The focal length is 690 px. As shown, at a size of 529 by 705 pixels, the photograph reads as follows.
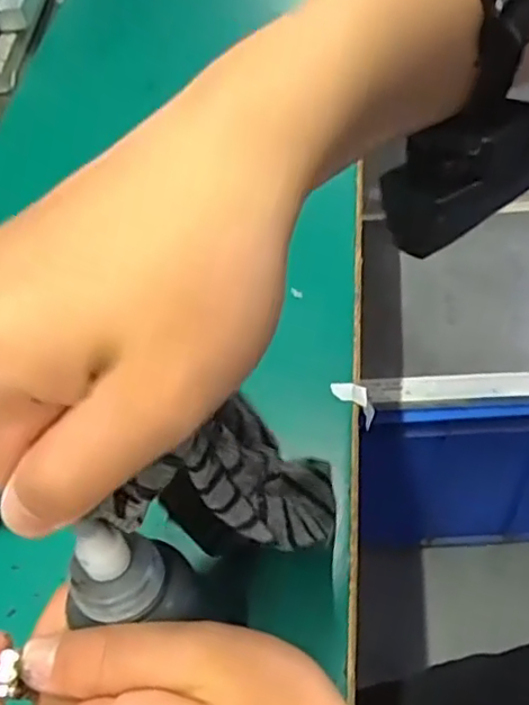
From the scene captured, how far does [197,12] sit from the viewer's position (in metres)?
0.868

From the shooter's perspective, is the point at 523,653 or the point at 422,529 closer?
the point at 523,653

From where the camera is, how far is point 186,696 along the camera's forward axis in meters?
0.203

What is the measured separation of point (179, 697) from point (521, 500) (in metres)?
0.913

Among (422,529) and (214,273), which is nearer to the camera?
(214,273)

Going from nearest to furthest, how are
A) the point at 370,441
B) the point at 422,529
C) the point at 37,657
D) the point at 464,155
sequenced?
the point at 37,657, the point at 464,155, the point at 370,441, the point at 422,529

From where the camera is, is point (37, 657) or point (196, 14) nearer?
point (37, 657)

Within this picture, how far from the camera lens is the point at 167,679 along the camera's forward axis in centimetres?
20.5

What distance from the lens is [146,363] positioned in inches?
6.37

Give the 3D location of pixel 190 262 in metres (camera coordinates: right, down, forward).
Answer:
(-0.017, -0.021, 0.167)

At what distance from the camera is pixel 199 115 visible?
18.7 cm

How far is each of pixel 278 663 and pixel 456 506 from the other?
859 millimetres

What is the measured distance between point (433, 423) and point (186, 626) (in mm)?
658

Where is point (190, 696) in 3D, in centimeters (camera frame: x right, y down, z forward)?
(-2.3, 10.7, 20.3)

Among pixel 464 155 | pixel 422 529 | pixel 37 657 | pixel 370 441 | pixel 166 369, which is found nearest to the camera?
pixel 166 369

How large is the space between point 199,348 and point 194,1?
813mm

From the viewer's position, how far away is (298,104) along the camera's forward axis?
0.597 feet

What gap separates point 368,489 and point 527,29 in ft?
2.721

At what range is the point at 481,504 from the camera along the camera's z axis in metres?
1.007

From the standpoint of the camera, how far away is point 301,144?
0.175 m

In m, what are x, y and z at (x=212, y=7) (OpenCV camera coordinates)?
(-0.060, -0.405, 0.876)

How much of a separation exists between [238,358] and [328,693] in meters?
0.126

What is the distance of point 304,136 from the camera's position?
17.7 cm
